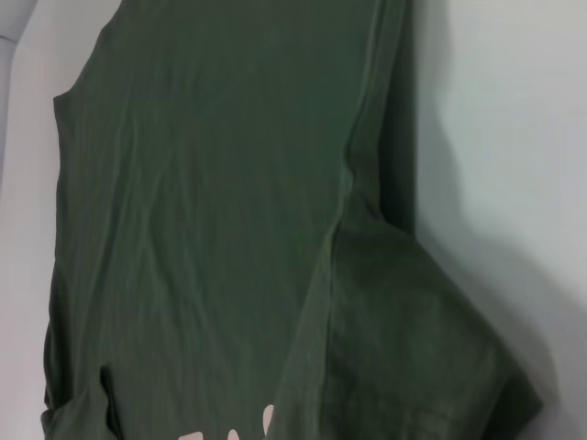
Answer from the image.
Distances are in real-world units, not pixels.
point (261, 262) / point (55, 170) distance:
487 millimeters
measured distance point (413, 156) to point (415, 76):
39 millimeters
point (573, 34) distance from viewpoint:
201 millimeters
